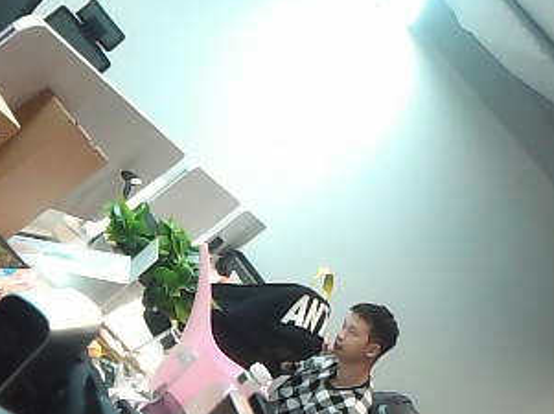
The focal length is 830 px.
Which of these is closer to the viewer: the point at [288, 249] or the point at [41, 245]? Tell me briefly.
The point at [41, 245], it seems.
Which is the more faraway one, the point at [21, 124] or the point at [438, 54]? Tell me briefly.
The point at [438, 54] lies farther out.
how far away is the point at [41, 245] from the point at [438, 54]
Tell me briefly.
Around 3.74 m.
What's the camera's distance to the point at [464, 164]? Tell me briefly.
Looks like 4.76 m.
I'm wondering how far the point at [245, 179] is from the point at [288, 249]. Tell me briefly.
Around 0.46 m, point to point.
